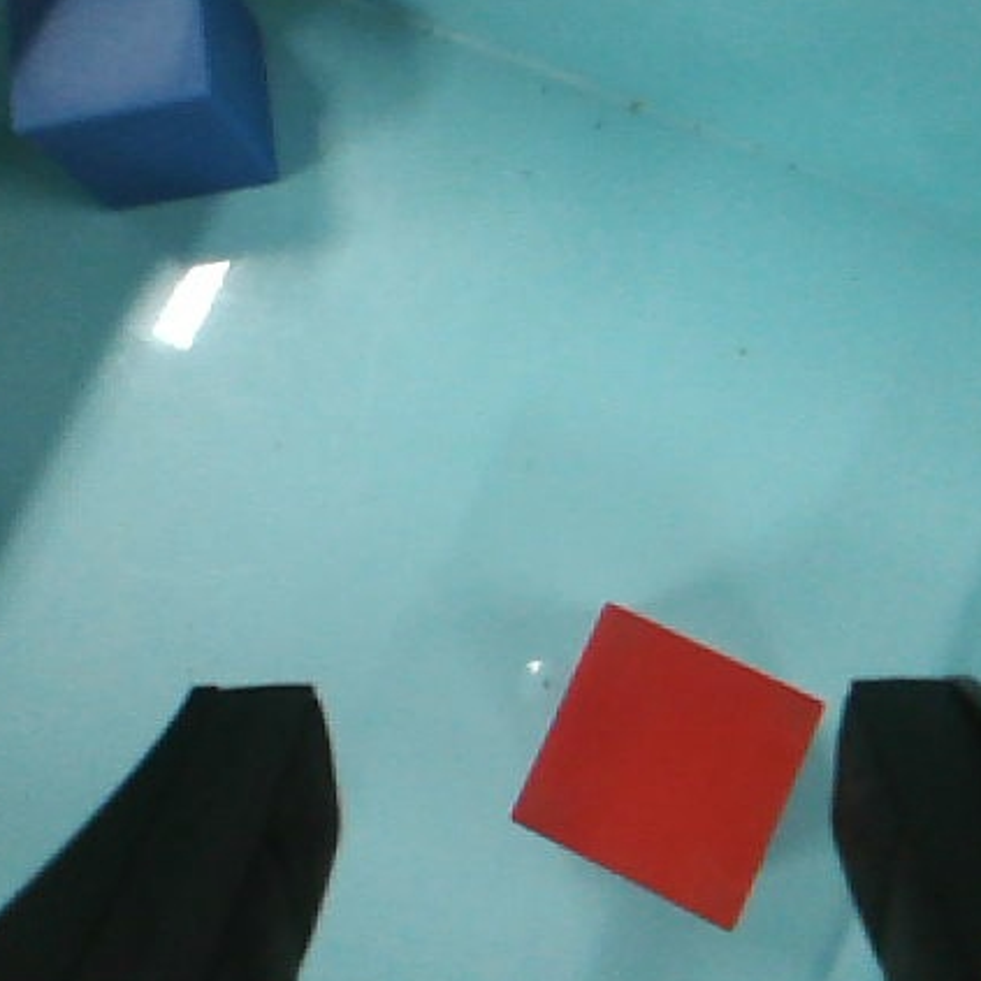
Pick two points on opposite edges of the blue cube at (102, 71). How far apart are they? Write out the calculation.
True size: about 5.0 cm
Endpoints: (11, 83), (266, 52)
Apparent size = sqrt((266 - 11)^2 + (83 - 52)^2) = 257 px
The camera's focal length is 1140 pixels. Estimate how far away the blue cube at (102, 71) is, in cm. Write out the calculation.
Distance = focal length * true size / apparent size = 1140 * 5.0 / 257 = 22.2 cm
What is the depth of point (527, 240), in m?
0.23
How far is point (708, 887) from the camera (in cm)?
16.6
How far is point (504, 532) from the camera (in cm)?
21.8
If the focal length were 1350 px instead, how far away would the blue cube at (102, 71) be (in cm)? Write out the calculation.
Distance = focal length * true size / apparent size = 1350 * 5.0 / 257 = 26.3 cm
